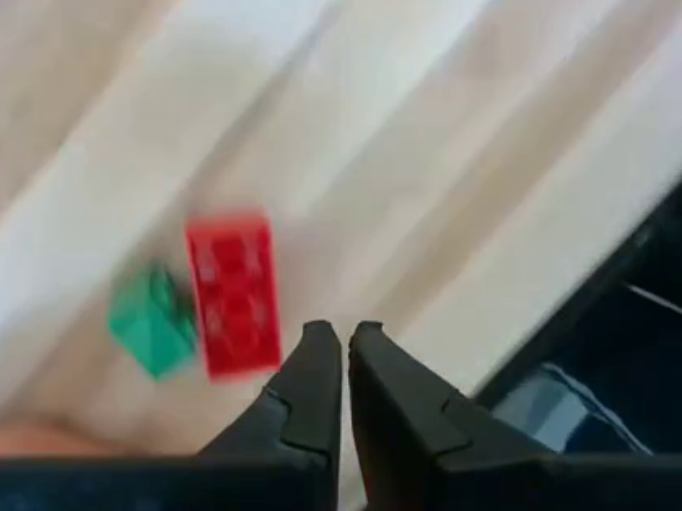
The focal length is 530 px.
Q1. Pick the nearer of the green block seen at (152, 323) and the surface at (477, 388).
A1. Closer: the green block seen at (152, 323)

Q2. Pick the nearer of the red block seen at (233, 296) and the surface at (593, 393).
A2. Closer: the red block seen at (233, 296)

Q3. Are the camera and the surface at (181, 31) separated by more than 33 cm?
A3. no

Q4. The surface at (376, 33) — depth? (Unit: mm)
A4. It's roughly 204 mm from the lens.

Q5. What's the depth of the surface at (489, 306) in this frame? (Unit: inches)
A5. It's 11 in away.

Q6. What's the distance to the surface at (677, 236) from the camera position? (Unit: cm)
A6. That's 27 cm.

